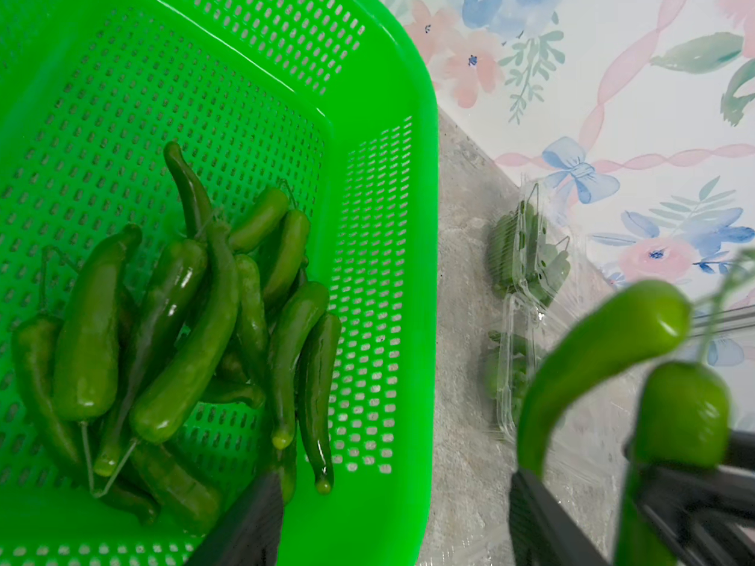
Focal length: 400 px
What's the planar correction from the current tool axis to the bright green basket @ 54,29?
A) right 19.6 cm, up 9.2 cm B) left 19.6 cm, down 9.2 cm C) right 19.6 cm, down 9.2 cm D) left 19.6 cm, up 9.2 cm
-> D) left 19.6 cm, up 9.2 cm
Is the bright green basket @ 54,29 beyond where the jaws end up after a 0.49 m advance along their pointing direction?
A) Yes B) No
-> B) No
